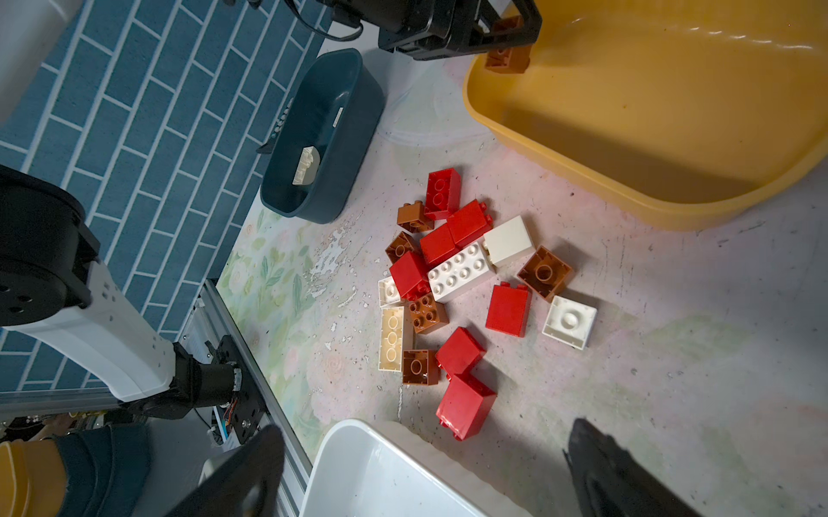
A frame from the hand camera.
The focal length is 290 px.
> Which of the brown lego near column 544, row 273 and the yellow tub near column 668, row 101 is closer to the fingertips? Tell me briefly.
The brown lego is the closer one.
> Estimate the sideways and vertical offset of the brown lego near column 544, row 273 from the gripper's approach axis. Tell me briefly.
Go 0.109 m right and 0.030 m down.
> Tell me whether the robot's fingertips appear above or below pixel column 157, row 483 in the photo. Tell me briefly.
The robot's fingertips appear above pixel column 157, row 483 in the photo.
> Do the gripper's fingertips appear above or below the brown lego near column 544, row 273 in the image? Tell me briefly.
In the image, the gripper's fingertips are below the brown lego near column 544, row 273.
